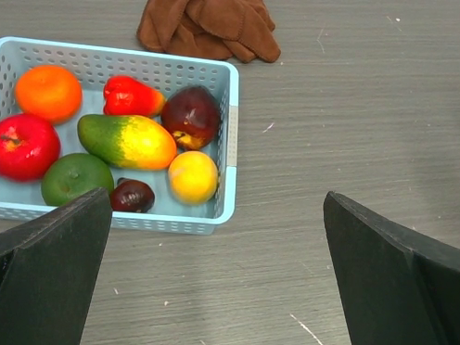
Where's the dark purple fruit located at (x=132, y=196) relative to the claw, left or right?
Left
Where's the red apple located at (x=22, y=145) relative to the claw, left or right?
Left
How far does the arm still need to advance before the fingertips are even with the dark purple fruit located at (x=132, y=196)? (Unit: centimeters) A rough figure will do.
14 centimetres
